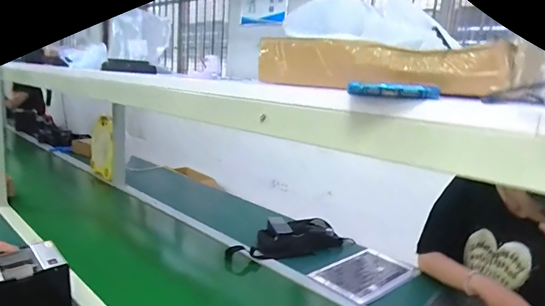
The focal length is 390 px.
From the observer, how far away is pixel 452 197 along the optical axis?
109.3 cm

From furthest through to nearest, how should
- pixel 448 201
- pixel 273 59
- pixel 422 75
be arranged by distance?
pixel 448 201
pixel 273 59
pixel 422 75

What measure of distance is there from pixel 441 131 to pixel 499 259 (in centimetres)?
89.5

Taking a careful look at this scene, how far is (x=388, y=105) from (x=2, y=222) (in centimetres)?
130.8

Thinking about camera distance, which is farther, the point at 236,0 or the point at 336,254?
the point at 236,0

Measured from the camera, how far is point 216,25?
93.44 inches

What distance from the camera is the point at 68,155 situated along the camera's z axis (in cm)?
212.4

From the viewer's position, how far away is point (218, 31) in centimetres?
244.4

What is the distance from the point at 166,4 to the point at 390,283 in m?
1.911

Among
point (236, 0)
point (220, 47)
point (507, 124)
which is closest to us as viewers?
point (507, 124)

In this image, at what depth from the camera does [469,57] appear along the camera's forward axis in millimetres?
450

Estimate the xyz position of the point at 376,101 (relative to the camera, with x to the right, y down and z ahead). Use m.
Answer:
(0.091, -0.046, 0.342)

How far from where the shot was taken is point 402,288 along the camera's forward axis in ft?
3.294

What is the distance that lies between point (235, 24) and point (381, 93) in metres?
2.163

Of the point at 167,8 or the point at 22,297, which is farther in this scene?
the point at 167,8

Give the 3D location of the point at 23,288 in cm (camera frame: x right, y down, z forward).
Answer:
(-44.6, 24.2, 69.7)

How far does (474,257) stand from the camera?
1.041 m

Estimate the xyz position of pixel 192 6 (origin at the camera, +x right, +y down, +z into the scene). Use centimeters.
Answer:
(-47.8, -87.9, 233.8)

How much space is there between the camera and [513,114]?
28.5 centimetres

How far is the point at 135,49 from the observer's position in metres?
0.780

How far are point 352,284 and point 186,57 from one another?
6.808 feet

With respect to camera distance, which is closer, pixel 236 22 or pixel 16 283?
pixel 16 283

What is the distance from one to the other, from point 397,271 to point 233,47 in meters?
1.750
